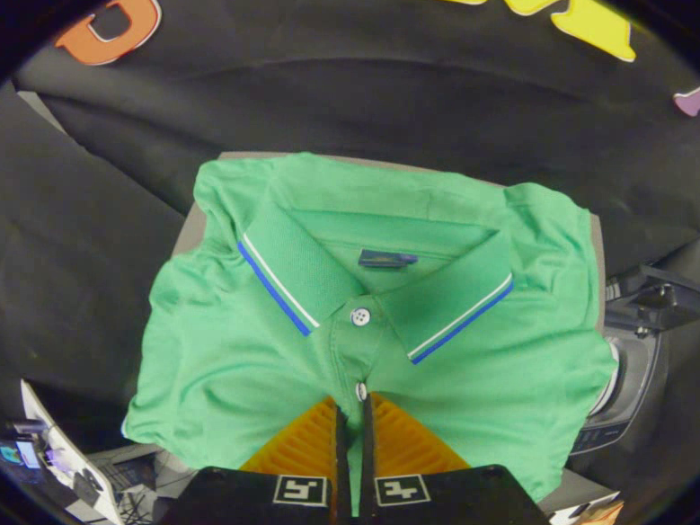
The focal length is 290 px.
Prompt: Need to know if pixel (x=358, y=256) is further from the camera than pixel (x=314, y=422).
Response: yes

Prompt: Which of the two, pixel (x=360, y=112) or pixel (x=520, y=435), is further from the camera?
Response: pixel (x=360, y=112)

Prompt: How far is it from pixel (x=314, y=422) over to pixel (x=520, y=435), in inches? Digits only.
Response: 4.7

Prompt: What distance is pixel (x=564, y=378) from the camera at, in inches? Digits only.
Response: 5.0

